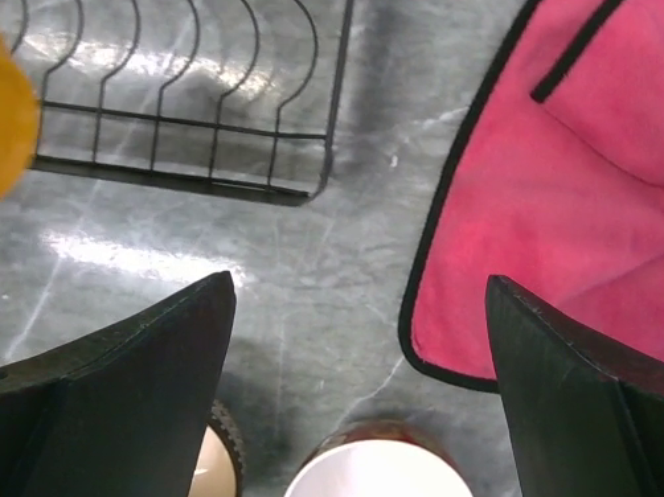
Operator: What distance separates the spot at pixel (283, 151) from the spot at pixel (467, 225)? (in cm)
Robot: About 12.4cm, straight-line.
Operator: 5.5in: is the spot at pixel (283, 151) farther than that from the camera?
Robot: Yes.
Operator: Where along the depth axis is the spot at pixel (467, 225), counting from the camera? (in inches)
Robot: Approximately 12.1in.
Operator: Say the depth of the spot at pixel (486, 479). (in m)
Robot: Looks like 0.359m.
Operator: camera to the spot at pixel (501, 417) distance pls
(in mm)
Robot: Depth: 349mm.
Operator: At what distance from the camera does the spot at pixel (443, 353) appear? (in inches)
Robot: It's roughly 13.3in from the lens.
